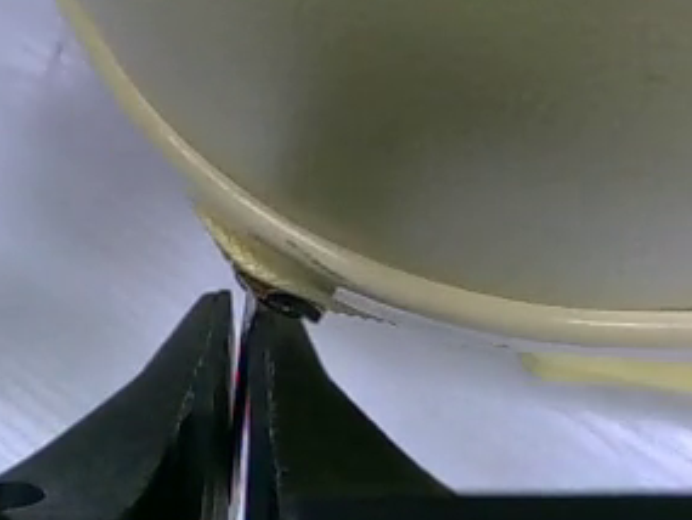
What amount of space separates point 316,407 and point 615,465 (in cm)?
13.7

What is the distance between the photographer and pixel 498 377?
22.2 centimetres

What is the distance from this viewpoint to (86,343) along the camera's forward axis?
226mm

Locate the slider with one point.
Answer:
(282, 300)

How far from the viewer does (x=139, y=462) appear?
8.4 cm

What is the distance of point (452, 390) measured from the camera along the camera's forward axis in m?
0.22

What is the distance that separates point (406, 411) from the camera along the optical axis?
0.727 feet

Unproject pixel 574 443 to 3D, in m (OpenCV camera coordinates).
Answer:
(0.050, 0.041, 0.219)

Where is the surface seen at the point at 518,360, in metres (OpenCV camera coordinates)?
(0.039, 0.023, 0.223)

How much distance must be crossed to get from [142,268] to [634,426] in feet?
0.39

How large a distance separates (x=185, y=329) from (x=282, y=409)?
3.4 centimetres

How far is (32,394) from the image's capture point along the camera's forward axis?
22.5 cm

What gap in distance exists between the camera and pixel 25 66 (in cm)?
23.9

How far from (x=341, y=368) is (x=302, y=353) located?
0.11m

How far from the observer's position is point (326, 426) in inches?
3.70
